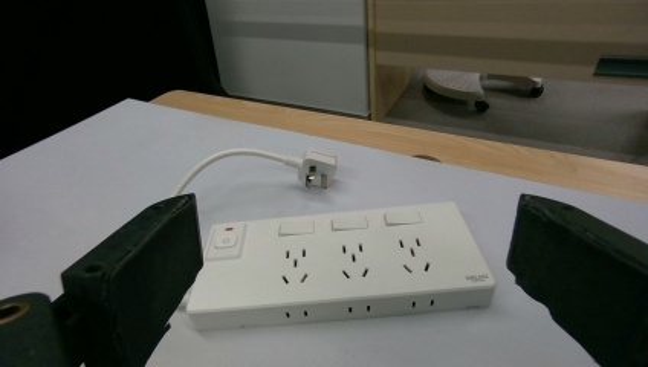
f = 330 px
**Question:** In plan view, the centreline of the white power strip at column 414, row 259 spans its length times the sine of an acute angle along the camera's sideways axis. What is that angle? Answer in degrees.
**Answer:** 87

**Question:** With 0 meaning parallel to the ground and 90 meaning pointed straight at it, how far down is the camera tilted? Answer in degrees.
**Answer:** 38

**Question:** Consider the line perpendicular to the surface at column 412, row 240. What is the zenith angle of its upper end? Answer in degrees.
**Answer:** 1

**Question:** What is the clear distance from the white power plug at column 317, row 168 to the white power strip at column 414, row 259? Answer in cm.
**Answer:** 5.6

